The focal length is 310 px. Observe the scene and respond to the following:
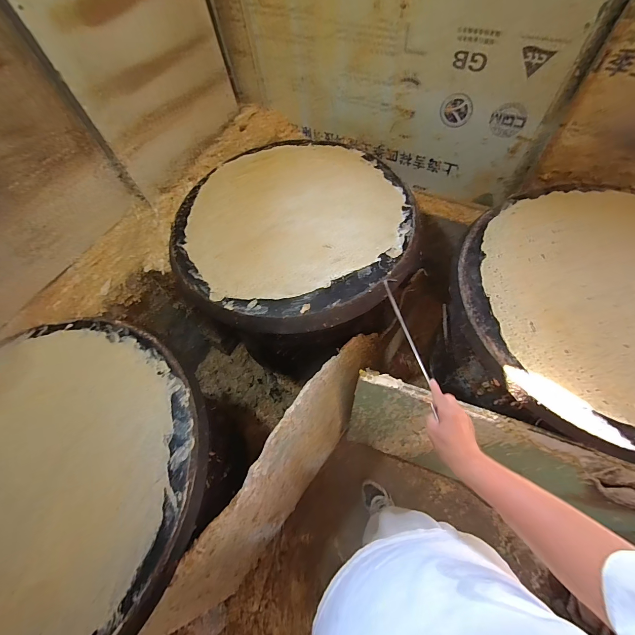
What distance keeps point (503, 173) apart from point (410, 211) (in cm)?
40.2

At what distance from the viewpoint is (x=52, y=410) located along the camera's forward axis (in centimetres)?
56.5

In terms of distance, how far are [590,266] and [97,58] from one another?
3.723 ft

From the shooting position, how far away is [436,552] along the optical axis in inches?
14.91

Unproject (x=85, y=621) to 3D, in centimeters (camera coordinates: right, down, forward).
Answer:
(-30.9, 40.3, 40.7)

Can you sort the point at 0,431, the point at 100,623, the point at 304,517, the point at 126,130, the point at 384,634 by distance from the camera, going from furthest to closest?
1. the point at 304,517
2. the point at 126,130
3. the point at 0,431
4. the point at 100,623
5. the point at 384,634

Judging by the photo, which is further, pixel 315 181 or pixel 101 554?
pixel 315 181

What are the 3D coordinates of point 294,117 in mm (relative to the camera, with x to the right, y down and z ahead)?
(-77, -686, 1049)

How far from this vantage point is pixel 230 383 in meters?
1.288

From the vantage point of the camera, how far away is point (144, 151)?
85.1 centimetres

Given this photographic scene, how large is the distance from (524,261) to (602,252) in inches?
5.74

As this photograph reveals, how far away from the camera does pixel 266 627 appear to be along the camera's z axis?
0.876 meters

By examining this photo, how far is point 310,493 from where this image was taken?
1.067 metres

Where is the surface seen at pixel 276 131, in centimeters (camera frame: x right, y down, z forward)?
(-14.1, -64.0, 105.6)

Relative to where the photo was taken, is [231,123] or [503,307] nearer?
[503,307]

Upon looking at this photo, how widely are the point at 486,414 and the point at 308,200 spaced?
62.3 cm

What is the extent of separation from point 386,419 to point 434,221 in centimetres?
73.2

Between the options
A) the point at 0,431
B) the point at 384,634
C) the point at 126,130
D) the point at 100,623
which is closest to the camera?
the point at 384,634

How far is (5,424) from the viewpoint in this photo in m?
0.528

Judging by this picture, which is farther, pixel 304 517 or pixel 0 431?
pixel 304 517

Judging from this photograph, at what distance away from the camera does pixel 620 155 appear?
84.1 cm

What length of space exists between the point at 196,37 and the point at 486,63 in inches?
29.52

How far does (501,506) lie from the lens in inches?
15.05
